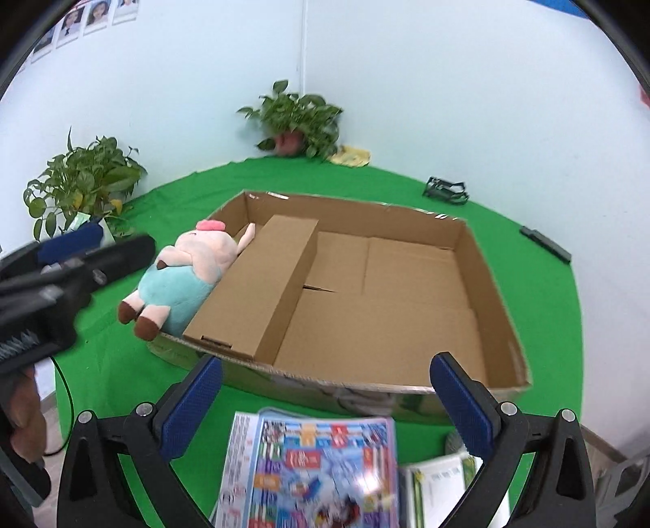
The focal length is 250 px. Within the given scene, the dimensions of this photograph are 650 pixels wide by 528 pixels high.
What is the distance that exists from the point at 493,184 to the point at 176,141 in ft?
4.153

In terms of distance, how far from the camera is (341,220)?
1.603 ft

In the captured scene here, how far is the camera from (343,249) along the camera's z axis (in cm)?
46.7

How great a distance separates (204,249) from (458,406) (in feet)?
0.973

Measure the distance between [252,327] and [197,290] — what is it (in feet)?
0.260

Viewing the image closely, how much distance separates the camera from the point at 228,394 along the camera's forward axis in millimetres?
249

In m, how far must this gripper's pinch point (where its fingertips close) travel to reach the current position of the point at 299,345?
0.186

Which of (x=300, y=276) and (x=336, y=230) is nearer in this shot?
(x=300, y=276)

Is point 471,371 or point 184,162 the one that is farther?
point 184,162

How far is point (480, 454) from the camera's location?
0.054m

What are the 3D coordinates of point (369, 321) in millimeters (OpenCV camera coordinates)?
(73, 53, 340)

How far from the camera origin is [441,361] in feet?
0.317

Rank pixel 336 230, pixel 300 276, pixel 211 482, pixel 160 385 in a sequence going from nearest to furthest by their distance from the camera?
pixel 211 482
pixel 160 385
pixel 300 276
pixel 336 230

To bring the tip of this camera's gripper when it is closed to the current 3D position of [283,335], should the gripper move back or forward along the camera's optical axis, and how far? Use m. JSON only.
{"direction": "forward", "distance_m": 0.184}

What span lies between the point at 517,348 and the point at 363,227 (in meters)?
0.365

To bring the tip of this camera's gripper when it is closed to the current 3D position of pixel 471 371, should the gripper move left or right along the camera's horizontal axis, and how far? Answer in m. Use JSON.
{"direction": "right", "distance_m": 0.203}

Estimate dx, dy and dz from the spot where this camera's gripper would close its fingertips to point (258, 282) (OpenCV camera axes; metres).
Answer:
(-0.074, -0.038, 0.169)

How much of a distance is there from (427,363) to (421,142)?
833 mm

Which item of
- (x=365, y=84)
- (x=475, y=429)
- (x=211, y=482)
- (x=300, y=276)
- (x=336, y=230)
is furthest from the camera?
(x=365, y=84)

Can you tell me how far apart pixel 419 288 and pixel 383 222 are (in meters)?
0.160

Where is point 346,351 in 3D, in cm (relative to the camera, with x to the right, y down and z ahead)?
(3.6, 8.5, 30.2)

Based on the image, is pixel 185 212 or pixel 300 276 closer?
pixel 300 276

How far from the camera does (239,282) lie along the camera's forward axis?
29.2 cm

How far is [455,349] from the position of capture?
29.4 cm

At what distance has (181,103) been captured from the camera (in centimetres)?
72.3

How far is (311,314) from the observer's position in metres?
0.350

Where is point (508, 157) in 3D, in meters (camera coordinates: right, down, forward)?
(0.604, -0.400, 0.525)
